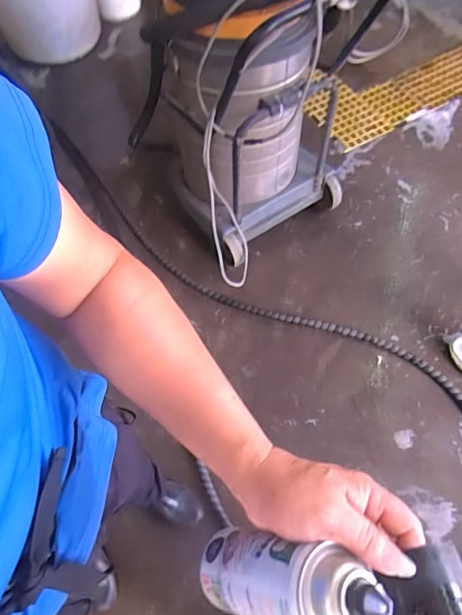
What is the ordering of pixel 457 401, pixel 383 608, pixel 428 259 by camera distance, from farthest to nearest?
pixel 428 259, pixel 457 401, pixel 383 608

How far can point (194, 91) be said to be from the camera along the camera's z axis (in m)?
1.29

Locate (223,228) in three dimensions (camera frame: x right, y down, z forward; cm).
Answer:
(-3.0, -29.0, 167.2)

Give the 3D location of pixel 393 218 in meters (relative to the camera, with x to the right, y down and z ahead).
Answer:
(0.684, -0.377, 1.945)

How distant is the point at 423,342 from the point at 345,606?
1.48 m

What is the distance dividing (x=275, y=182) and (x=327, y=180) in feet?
0.86

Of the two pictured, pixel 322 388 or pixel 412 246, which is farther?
pixel 412 246

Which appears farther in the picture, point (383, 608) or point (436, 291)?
point (436, 291)

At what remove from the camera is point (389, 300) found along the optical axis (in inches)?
67.79

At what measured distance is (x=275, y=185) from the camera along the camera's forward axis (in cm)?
169.9

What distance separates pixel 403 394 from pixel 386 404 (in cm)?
7.4

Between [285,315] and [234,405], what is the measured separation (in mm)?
1298

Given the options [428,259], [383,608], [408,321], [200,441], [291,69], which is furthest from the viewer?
[428,259]

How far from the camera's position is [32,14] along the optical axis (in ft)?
6.43

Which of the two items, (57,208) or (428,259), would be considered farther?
(428,259)

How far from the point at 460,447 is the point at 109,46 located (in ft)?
7.66

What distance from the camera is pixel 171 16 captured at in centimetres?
116.8

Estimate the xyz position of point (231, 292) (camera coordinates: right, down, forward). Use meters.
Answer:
(-0.001, -0.058, 1.698)

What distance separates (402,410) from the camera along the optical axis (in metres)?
1.51

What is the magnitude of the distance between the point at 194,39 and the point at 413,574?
1271 millimetres

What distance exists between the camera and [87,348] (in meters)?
0.40

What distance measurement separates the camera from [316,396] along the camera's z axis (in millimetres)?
1524

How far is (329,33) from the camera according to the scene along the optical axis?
1.43 meters
